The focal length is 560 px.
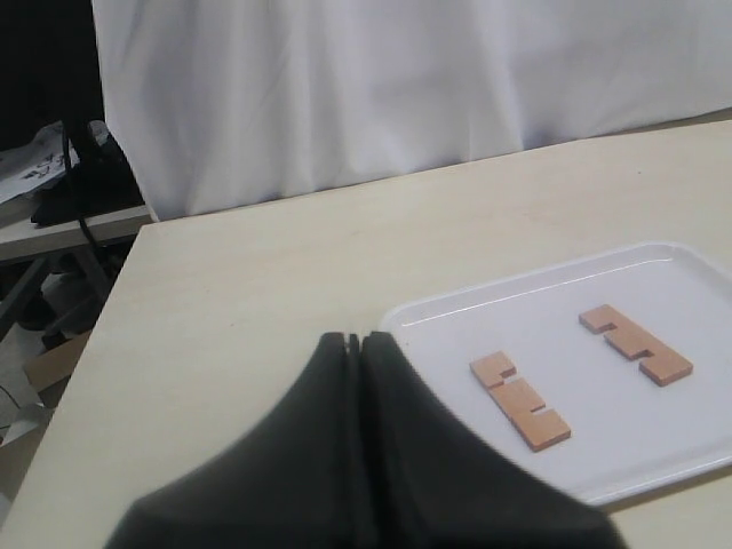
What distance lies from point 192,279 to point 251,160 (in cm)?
18.0

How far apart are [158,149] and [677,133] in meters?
0.629

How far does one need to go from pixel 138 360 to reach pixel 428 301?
23.1 cm

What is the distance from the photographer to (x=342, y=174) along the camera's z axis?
688 mm

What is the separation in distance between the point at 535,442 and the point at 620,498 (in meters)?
0.050

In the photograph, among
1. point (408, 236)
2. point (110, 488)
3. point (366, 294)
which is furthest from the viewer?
point (408, 236)

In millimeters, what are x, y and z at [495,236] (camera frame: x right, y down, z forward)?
(128, -13, 548)

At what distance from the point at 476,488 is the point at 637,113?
2.511ft

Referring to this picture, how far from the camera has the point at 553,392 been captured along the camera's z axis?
0.357 m

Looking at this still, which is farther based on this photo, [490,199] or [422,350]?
[490,199]

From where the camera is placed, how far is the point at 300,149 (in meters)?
0.660

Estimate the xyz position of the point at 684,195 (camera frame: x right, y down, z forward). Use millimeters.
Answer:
(325, -55, 576)

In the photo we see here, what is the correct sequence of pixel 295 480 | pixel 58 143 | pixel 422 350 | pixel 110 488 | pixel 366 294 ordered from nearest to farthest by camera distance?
pixel 295 480 → pixel 110 488 → pixel 422 350 → pixel 366 294 → pixel 58 143

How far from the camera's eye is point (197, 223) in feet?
2.149

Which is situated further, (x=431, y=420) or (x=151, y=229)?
(x=151, y=229)

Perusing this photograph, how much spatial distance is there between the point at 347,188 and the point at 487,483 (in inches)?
25.11

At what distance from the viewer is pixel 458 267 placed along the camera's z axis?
509mm

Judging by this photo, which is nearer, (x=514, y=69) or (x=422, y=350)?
(x=422, y=350)

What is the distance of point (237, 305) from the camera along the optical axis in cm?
49.5

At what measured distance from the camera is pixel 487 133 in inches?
27.70

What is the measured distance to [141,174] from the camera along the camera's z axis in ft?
2.130

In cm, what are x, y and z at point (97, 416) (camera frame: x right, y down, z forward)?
(-18.2, 11.5, 38.8)

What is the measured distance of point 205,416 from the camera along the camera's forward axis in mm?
374
